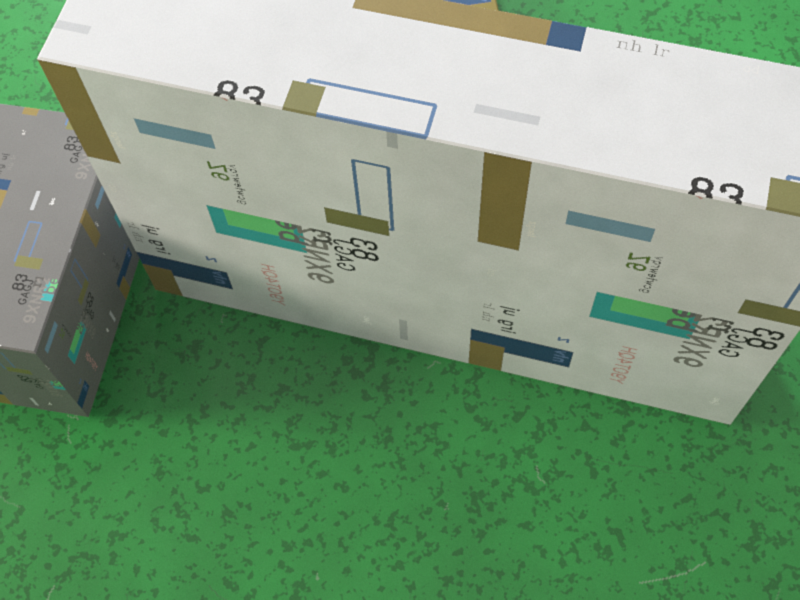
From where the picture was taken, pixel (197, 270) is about 52.0 cm away.
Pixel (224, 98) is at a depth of 38.0 cm.
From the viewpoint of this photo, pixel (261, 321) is 54.7 cm away.
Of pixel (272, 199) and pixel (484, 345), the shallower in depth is pixel (272, 199).
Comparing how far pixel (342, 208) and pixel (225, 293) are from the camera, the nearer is pixel (342, 208).
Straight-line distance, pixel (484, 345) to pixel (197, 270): 14.1 cm.
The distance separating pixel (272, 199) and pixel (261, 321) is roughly 12.3 cm.
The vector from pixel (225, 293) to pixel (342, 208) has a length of 12.9 cm.
